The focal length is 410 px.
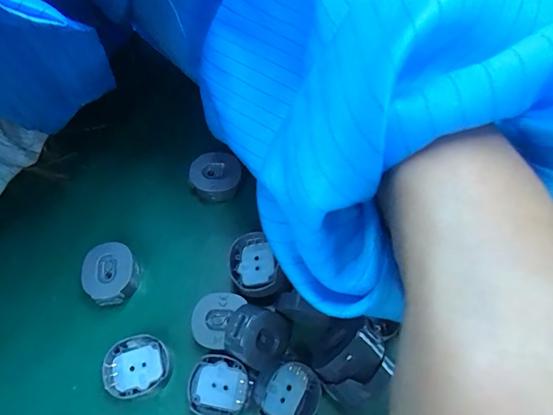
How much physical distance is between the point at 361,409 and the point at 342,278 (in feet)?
0.35

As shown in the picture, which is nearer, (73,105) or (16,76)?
(16,76)

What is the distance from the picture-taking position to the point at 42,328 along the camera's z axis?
20.6 centimetres

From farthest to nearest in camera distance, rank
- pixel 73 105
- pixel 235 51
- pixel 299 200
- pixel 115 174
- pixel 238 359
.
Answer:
pixel 115 174 > pixel 73 105 > pixel 238 359 > pixel 235 51 > pixel 299 200

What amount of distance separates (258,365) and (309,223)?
11.4 centimetres

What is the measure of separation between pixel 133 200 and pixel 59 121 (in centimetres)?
5.7

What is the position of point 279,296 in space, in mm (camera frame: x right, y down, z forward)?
(1, 39, 186)

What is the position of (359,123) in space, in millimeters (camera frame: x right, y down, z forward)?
(15, -15, 75)

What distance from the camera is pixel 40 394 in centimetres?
19.4

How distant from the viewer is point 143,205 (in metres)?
0.23

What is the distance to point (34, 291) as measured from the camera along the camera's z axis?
213 millimetres

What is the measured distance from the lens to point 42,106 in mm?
187

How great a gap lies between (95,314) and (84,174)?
0.248ft

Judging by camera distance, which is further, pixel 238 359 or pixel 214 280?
pixel 214 280

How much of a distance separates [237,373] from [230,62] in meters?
0.13

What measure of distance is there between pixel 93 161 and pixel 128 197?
0.090 feet

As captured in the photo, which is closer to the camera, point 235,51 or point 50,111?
point 235,51

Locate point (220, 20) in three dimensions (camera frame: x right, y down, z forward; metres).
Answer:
(-0.021, -0.069, 0.148)

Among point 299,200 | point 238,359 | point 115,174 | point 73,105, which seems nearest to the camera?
point 299,200

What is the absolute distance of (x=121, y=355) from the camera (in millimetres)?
190

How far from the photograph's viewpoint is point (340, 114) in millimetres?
78

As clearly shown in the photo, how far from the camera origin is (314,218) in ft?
0.28

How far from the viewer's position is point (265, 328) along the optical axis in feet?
0.60
